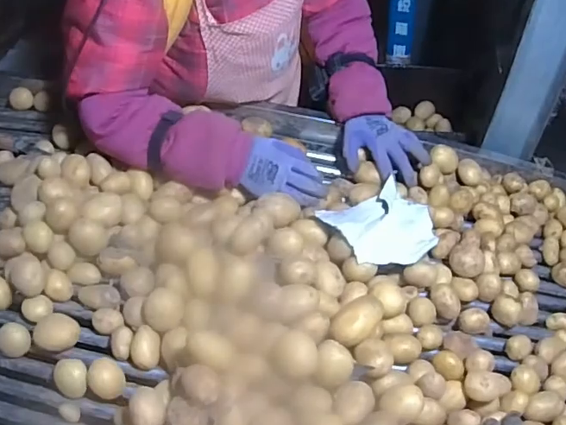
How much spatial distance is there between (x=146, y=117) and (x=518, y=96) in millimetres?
591

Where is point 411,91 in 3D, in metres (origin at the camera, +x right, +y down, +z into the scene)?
(0.307, -0.293, 1.230)

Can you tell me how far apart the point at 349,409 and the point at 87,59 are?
1.760 ft

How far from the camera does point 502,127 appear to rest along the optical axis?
86.3 centimetres

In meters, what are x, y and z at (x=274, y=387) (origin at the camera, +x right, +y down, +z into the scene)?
(-0.009, 0.184, 0.539)

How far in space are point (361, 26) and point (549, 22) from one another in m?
0.314

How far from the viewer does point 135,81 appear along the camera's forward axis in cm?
69.5

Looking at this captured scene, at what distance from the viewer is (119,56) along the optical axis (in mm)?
651

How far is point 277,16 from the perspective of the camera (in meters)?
0.723

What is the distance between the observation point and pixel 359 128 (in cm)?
81.5

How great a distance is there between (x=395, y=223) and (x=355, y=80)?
0.252 meters

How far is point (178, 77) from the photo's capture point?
78.0 cm

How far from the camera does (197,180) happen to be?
2.318ft

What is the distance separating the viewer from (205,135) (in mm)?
679

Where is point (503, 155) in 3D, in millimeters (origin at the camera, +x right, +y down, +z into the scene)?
(392, -108, 892)

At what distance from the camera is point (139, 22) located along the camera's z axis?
0.632m
